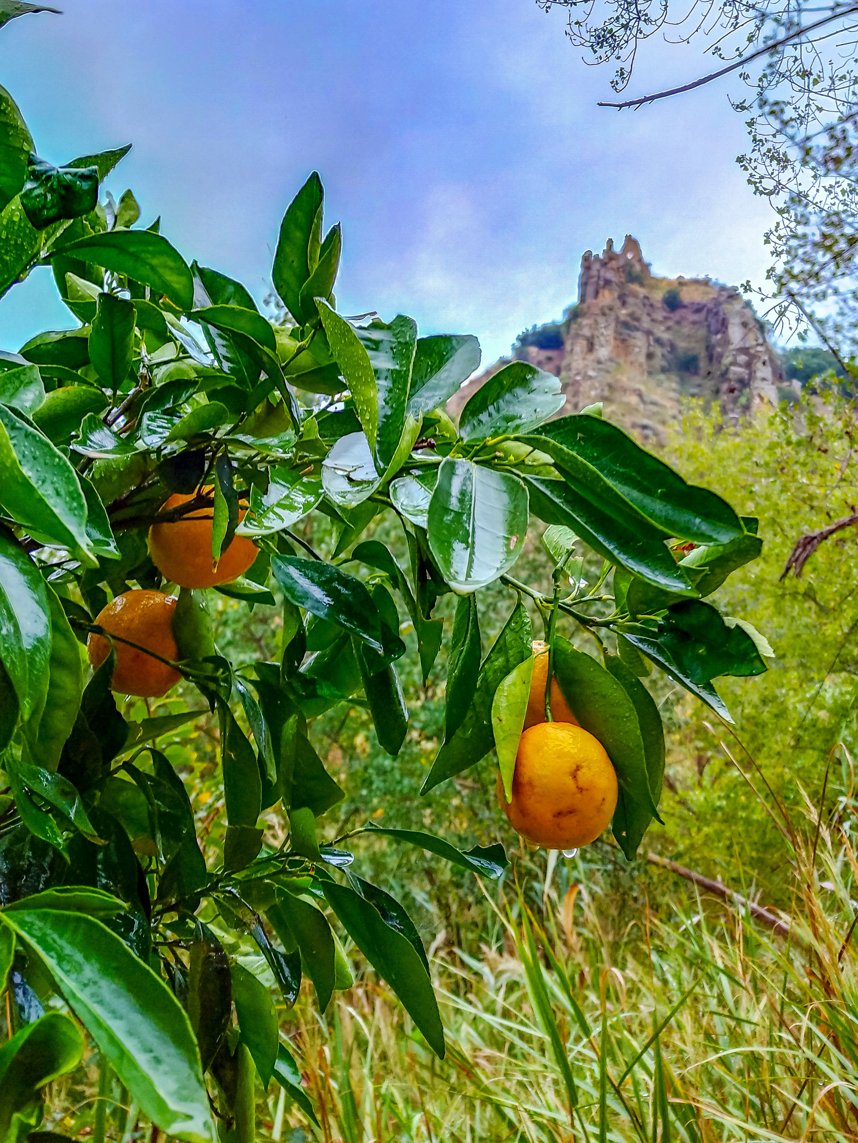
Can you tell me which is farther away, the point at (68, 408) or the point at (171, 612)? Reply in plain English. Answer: The point at (171, 612).
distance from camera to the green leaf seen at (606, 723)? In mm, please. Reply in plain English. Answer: That's 565 millimeters.
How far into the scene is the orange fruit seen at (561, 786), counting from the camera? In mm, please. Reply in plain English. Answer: 560 millimeters or so.
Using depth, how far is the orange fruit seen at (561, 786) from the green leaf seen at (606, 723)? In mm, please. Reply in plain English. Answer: 40 millimeters
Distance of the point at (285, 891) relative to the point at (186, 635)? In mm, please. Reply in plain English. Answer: 160 millimeters or so.
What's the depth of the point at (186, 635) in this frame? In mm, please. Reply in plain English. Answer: Close to 642 millimeters.
